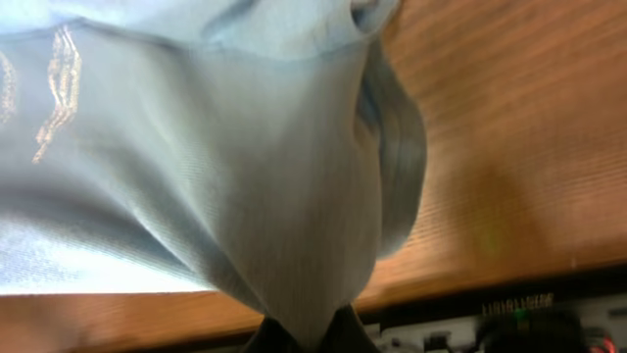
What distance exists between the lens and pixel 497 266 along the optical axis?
224mm

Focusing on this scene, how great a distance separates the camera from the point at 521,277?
8.47 inches

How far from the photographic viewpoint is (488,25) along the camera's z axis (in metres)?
0.160

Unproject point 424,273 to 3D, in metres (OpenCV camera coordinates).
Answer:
(0.089, 0.077, 0.248)

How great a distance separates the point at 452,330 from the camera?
210 millimetres

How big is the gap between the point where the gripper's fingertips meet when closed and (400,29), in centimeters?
14.2

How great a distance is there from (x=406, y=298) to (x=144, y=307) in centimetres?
28.2

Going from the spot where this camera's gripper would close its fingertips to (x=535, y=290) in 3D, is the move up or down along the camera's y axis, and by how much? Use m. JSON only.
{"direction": "down", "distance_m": 0.046}

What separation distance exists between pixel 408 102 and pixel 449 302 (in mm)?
145

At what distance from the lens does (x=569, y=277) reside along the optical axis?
210 mm

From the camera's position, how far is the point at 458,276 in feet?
0.753

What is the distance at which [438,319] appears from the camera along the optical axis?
237 mm

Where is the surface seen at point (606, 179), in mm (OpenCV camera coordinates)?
(176, 3, 187)

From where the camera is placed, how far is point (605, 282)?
0.209m

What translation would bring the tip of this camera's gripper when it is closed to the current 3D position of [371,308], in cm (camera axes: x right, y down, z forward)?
(4.9, 7.1, 15.7)

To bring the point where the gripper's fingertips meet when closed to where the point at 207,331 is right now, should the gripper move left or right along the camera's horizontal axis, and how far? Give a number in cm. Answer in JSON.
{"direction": "left", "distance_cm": 11.3}

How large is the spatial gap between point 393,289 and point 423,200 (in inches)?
3.04

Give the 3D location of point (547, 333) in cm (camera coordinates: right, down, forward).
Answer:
(17.2, 11.5, 22.9)

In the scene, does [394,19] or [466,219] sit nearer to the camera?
[394,19]

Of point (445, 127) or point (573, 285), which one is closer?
point (445, 127)

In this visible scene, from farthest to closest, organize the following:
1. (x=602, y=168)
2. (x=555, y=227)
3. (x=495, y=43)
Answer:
(x=555, y=227) > (x=602, y=168) > (x=495, y=43)

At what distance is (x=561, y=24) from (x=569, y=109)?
0.151 ft

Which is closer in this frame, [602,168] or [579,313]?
[602,168]

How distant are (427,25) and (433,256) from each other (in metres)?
0.161

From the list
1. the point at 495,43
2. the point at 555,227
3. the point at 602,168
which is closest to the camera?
the point at 495,43

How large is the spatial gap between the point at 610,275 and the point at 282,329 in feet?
0.817

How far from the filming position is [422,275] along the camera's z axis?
0.817 feet
